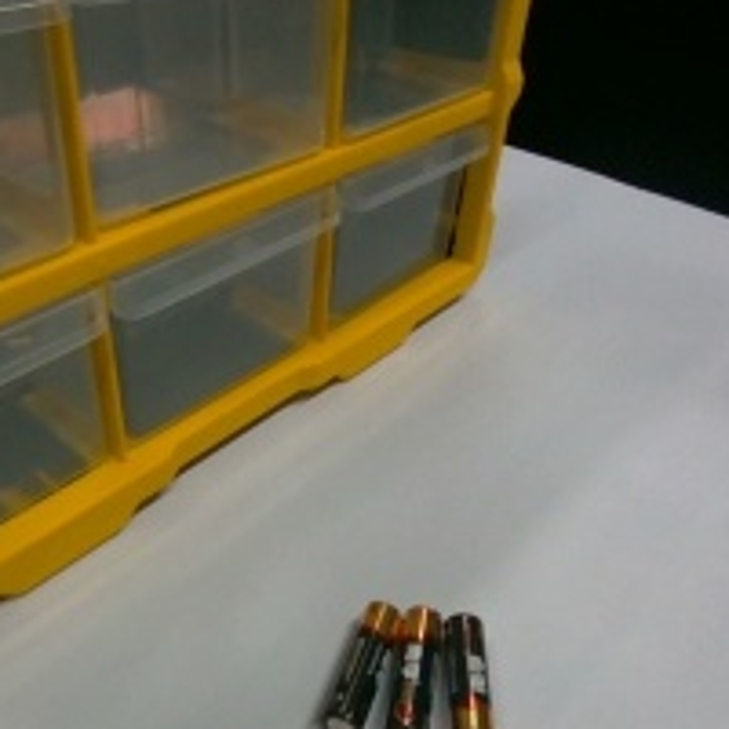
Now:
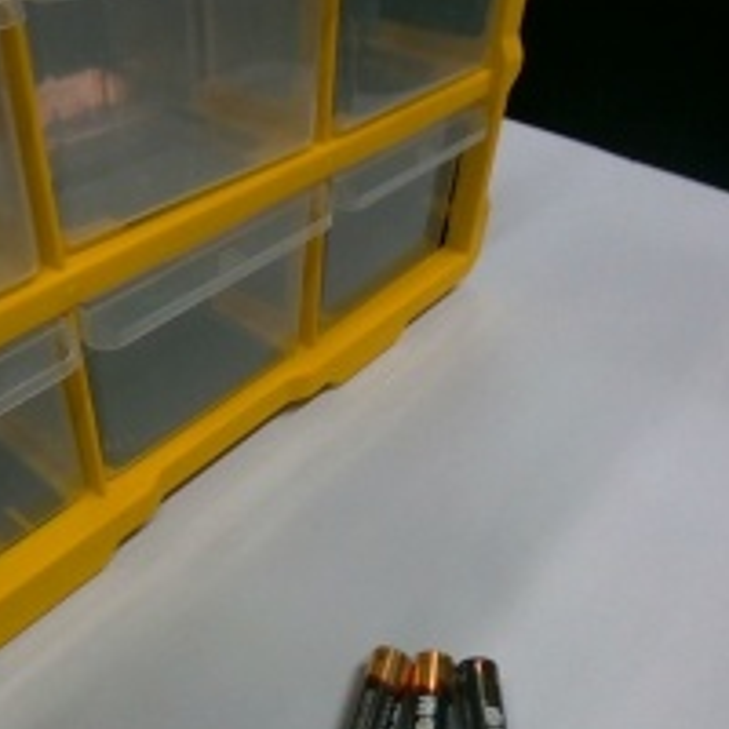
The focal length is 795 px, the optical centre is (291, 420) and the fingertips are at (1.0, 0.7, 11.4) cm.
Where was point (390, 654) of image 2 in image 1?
[383, 608]
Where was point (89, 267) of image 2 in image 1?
[118, 243]
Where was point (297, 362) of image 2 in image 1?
[307, 354]
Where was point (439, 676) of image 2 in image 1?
[427, 628]
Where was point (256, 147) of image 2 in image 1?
[272, 150]
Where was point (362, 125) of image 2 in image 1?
[370, 134]
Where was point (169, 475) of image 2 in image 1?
[185, 449]
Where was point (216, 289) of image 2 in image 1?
[233, 271]
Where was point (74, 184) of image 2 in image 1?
[109, 181]
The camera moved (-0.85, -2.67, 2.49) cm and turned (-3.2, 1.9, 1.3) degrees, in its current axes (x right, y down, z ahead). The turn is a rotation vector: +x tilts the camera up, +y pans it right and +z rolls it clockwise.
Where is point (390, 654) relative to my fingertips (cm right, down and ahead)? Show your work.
Same point in image 1: (383, 608)
Lens distortion: small
With the camera's turn undone = (383, 608) rotated by (3.2, -1.9, -1.3) degrees = (359, 559)
Disparity in y = 559 - 654 = -95 px
Pixels from centre = 559 - 420 = 139 px
Depth = (focal length * move down - pixels from centre * move ahead) / disparity = (795 * (-2.67) - 139 * 2.49) / (-95) = (-2122.65 - 346.11) / (-95) = -2468.76 / (-95) = 26.0 cm
Right of the camera = (x - centre x) * depth / focal length = (390 - 291) * 26.0 / 795 = 3.2 cm
Down from the camera = (y - centre y) * depth / focal length = (654 - 420) * 26.0 / 795 = 7.7 cm
Offset = (right, down, depth) - fingertips = (3.2, 7.7, 26.0) - (1.0, 0.7, 11.4) = (2.2, 7.0, 14.6) cm
Between the fingers? no
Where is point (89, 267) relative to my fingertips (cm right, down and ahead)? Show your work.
Same point in image 1: (118, 243)
Lens distortion: small
With the camera's turn undone = (118, 243) rotated by (3.2, -1.9, -1.3) degrees = (83, 199)
Disparity in y = 199 - 267 = -68 px
Pixels from centre = 199 - 420 = -221 px
Depth = (focal length * move down - pixels from centre * move ahead) / disparity = (795 * (-2.67) - (-221) * 2.49) / (-68) = (-2122.65 - (-550.29)) / (-68) = -1572.36 / (-68) = 23.1 cm
Right of the camera = (x - centre x) * depth / focal length = (89 - 291) * 23.1 / 795 = -5.9 cm
Down from the camera = (y - centre y) * depth / focal length = (267 - 420) * 23.1 / 795 = -4.4 cm
Offset = (right, down, depth) - fingertips = (-5.9, -4.4, 23.1) - (1.0, 0.7, 11.4) = (-6.9, -5.1, 11.7) cm
Between the fingers? no
